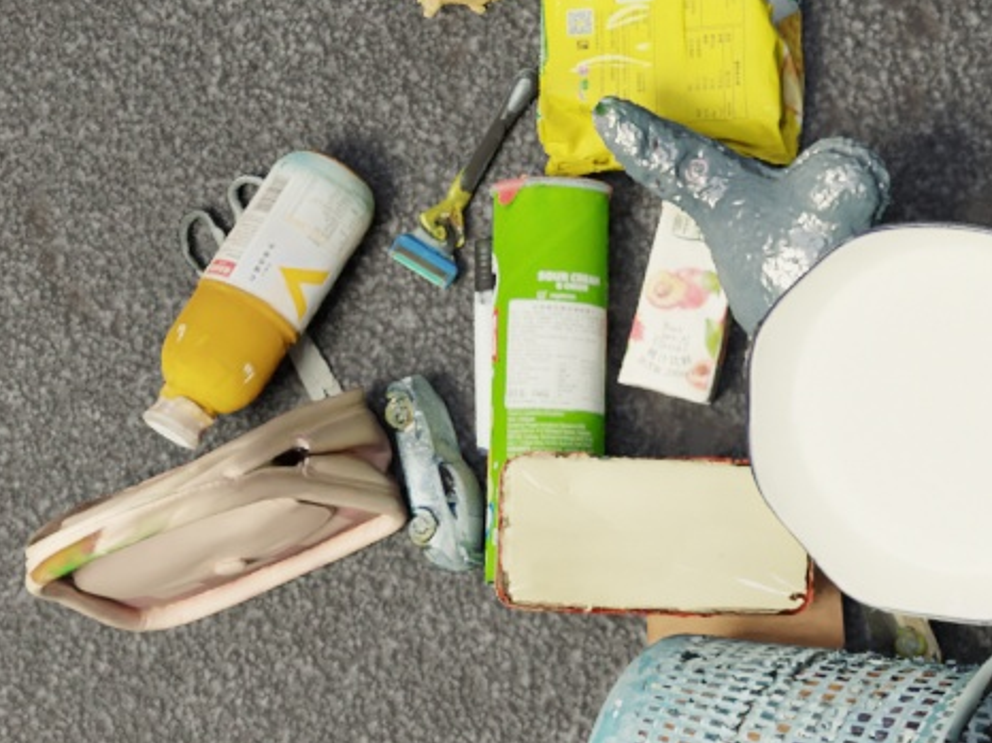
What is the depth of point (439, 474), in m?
1.127
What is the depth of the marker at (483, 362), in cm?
116.3
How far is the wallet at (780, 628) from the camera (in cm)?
110.3
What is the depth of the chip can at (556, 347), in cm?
112.3
